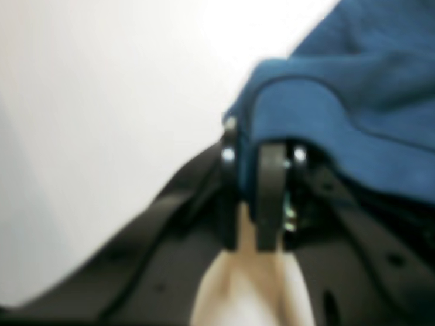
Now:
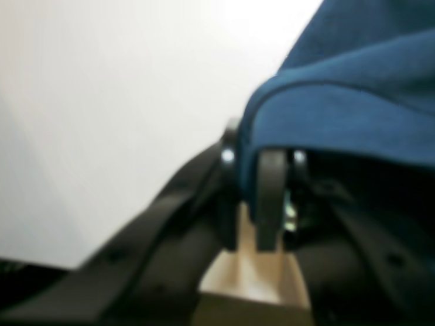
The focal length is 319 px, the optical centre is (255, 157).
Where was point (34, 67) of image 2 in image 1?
[43, 115]
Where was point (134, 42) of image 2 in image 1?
[146, 100]
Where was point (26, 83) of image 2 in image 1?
[34, 131]
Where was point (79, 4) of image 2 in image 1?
[94, 59]
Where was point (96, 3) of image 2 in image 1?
[110, 60]
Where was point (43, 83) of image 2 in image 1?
[51, 132]
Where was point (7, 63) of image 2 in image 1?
[16, 110]
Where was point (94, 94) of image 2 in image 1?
[102, 147]
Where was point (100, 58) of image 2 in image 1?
[110, 113]
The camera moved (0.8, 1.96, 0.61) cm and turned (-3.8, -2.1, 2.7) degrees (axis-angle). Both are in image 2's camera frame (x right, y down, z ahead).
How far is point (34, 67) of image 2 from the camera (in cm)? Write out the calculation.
In image 1: (43, 115)
Lens distortion: small
Corrected for the turn = (43, 115) rotated by (3.8, 2.1, -2.7) degrees = (55, 104)
Disparity in y = 104 - 67 = 37 px
Pixels from centre = 104 - 157 = -53 px
Depth = (focal length × move down - pixels from centre × move ahead) / disparity = (319 × 1.96 - (-53) × 0.61) / 37 = (625.24 - (-32.33)) / 37 = 657.57 / 37 = 17.8 cm
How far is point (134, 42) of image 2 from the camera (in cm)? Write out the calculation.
In image 1: (146, 100)
Lens distortion: small
Corrected for the turn = (146, 100) rotated by (3.8, 2.1, -2.7) degrees = (154, 84)
Disparity in y = 84 - 42 = 42 px
Pixels from centre = 84 - 157 = -73 px
Depth = (focal length × move down - pixels from centre × move ahead) / disparity = (319 × 1.96 - (-73) × 0.61) / 42 = (625.24 - (-44.53)) / 42 = 669.77 / 42 = 15.9 cm
